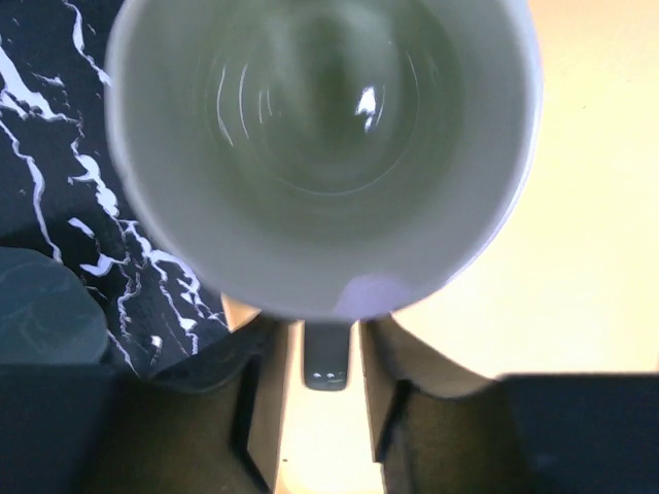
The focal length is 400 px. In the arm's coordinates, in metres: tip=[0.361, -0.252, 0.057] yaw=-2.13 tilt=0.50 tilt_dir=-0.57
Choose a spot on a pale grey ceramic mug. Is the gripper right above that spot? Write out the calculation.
Pale grey ceramic mug: pixel (325, 153)
Spot straight below the gripper: (325, 302)
Offset right in the picture ~ 0.000 m
Offset up in the picture ~ 0.049 m
Picture right, in the arm's axes = (cos(yaw), sin(yaw)) = (cos(-2.13), sin(-2.13)) = (-0.531, -0.848)
Picture up, in the arm's axes = (-sin(yaw), cos(yaw)) = (0.848, -0.531)
Move = offset right * picture right + offset up * picture up = 0.000 * (-0.531, -0.848) + 0.049 * (0.848, -0.531) = (0.042, -0.026) m
New position = tip + move = (0.361, -0.252) + (0.042, -0.026) = (0.403, -0.278) m
Distance to move = sqrt(0.042**2 + (-0.026)**2) = 0.049 m
Lined up (within 0.02 m)? 0.049 >= 0.02, so no
